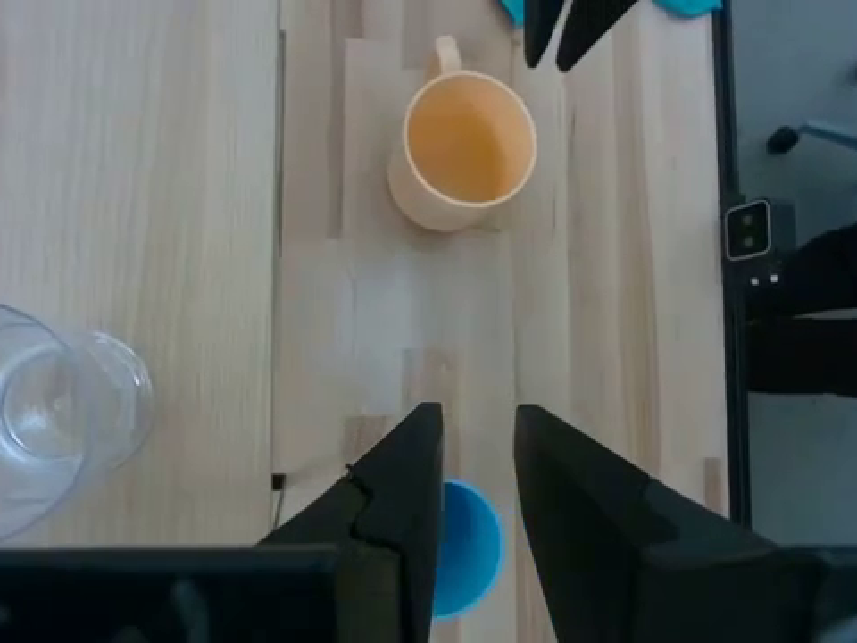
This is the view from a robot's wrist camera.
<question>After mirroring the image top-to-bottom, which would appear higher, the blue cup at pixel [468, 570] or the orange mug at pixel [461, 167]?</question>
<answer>the blue cup</answer>
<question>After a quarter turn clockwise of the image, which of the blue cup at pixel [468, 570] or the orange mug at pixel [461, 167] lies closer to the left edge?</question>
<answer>the blue cup</answer>
